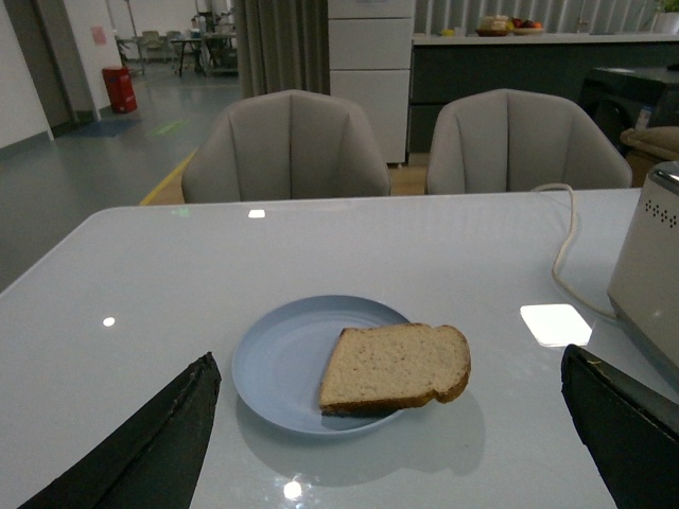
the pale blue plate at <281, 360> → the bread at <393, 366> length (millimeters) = 124
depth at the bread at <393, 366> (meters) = 0.399
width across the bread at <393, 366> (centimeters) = 13.8
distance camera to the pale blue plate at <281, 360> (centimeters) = 45.2
